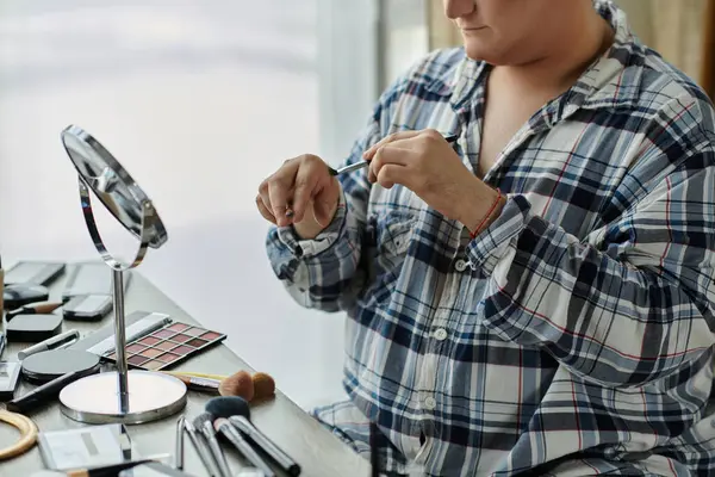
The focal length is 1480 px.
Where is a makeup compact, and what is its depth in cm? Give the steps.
Pixel: (168, 346)
Opposite edges: (106, 358), (224, 334)
Size in pixels = √((224 - 106)² + (358 - 334)²) = 120 px
True size ≈ 13.5 cm
Depth = focal length × true size / size in pixels = 1480 × 13.5 / 120 = 166.5 cm
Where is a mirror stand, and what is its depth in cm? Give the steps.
Pixel: (150, 231)
Opposite edges: (91, 136), (129, 422)
Size in pixels = √((129 - 91)² + (422 - 136)²) = 289 px
True size ≈ 28.8 cm
Depth = focal length × true size / size in pixels = 1480 × 28.8 / 289 = 147.5 cm
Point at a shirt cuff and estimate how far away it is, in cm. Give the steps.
Pixel: (499, 235)
Opposite edges: (476, 265), (526, 198)
Size in pixels = √((526 - 476)² + (265 - 198)²) = 84 px
True size ≈ 9.2 cm
Depth = focal length × true size / size in pixels = 1480 × 9.2 / 84 = 162.1 cm
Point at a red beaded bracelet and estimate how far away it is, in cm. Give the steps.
Pixel: (487, 215)
Opposite edges: (472, 239), (501, 191)
Size in pixels = √((501 - 472)² + (239 - 191)²) = 56 px
True size ≈ 6.2 cm
Depth = focal length × true size / size in pixels = 1480 × 6.2 / 56 = 163.9 cm
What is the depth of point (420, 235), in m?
1.855
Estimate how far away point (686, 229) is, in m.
1.691
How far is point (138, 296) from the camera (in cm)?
188.1
